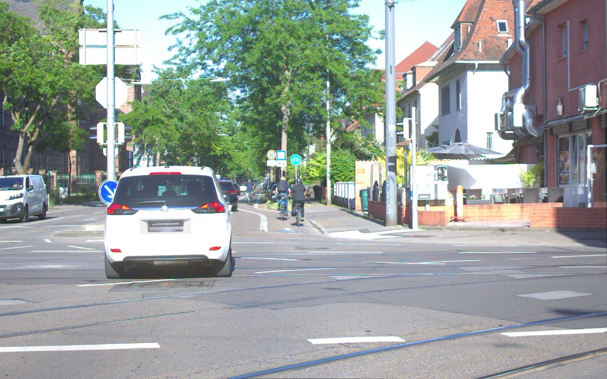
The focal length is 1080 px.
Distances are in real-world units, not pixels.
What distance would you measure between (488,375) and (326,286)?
6675 millimetres

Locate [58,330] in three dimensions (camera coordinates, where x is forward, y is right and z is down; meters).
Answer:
(10.49, -2.35, 1.40)

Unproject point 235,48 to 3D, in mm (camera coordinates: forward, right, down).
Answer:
(63622, -3907, -7990)

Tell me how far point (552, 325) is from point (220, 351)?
385 cm

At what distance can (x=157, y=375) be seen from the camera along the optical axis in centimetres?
834

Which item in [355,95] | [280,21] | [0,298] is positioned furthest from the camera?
[280,21]

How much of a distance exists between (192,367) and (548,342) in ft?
11.3

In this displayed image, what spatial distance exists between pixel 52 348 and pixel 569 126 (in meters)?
28.9

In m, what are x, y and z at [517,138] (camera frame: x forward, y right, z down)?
(44.50, 8.87, -1.94)

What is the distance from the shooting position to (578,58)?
36.2 m

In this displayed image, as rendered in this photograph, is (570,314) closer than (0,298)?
Yes

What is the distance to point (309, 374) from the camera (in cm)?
848

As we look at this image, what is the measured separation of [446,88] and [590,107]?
38.0 m

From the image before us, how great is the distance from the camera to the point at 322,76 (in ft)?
207

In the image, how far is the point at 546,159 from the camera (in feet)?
136

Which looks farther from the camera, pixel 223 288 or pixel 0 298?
pixel 223 288

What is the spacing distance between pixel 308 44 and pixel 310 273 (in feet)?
150

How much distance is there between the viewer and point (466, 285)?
14.9 meters

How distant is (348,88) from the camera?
219 ft

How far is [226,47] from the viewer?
6502 cm

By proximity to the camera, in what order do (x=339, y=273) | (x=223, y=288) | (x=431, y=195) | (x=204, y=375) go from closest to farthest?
(x=204, y=375)
(x=223, y=288)
(x=339, y=273)
(x=431, y=195)

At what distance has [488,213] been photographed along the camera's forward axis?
33.2 meters

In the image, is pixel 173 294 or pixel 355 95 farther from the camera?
pixel 355 95
